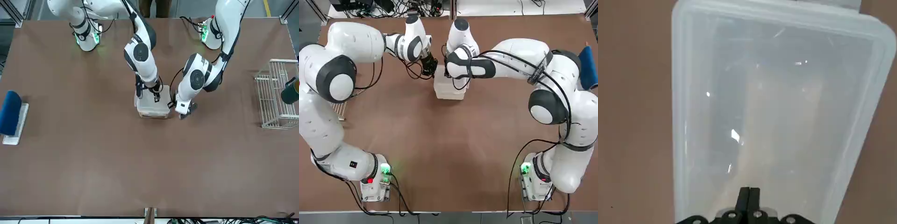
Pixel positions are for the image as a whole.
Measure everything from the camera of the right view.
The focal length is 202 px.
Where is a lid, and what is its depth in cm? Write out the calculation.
Location: (772, 104)
Endpoints: (672, 115), (873, 115)
Span in the image = 873 - 672 = 201 px
Actual span ≈ 27.5 cm
Distance = focal length · actual span / span in the image = 202 · 27.5 / 201 = 27.6 cm
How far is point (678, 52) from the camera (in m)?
0.252
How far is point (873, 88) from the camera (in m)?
0.251
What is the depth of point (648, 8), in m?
0.242
